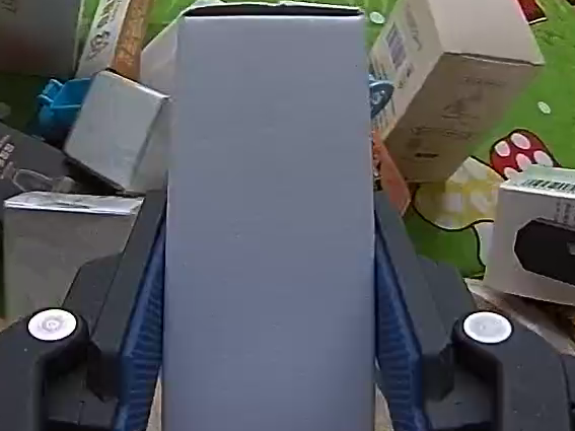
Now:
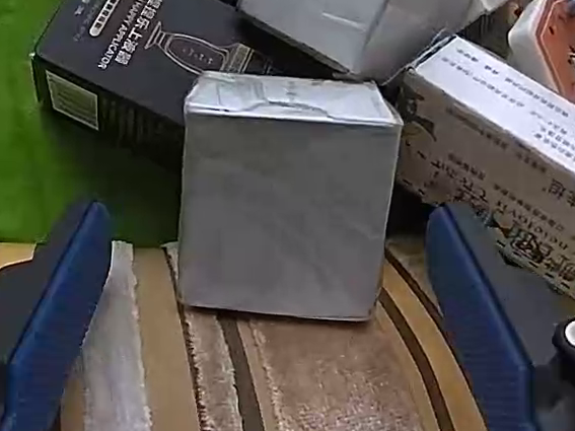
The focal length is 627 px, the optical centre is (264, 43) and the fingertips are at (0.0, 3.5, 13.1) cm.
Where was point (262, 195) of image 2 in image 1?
[51, 261]
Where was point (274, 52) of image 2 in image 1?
[84, 180]
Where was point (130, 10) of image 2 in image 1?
out of view
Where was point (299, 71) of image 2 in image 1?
[96, 191]
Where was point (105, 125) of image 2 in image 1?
out of view
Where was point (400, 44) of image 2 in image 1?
[160, 171]
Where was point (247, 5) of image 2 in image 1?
[69, 149]
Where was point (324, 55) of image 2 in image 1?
[111, 180]
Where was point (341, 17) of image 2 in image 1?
[122, 154]
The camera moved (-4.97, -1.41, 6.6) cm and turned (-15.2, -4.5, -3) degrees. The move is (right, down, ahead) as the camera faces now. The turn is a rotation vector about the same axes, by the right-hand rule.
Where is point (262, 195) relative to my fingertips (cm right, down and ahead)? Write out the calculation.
In image 1: (51, 261)
Lens distortion: too large to triangulate
Depth ≈ 11.8 cm
Right of the camera = (x - centre x) × depth / focal length = (262 - 264) × 11.8 / 627 = 0.0 cm
Down from the camera = (y - centre y) × depth / focal length = (195 - 43) × 11.8 / 627 = 2.9 cm
Offset = (right, down, depth) - fingertips = (0.0, 2.9, 11.8) - (0.0, 3.5, 13.1) = (0.0, -0.6, -1.3) cm
Between the fingers? yes
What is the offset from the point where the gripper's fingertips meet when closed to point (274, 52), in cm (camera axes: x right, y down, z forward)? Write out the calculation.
In image 1: (84, 180)
Lens distortion: too large to triangulate
Depth ≈ 16.3 cm
Right of the camera = (x - centre x) × depth / focal length = (274 - 264) × 16.3 / 627 = 0.3 cm
Down from the camera = (y - centre y) × depth / focal length = (52 - 43) × 16.3 / 627 = 0.2 cm
Offset = (right, down, depth) - fingertips = (0.3, 0.2, 16.3) - (0.0, 3.5, 13.1) = (0.3, -3.3, 3.2) cm
Between the fingers? no
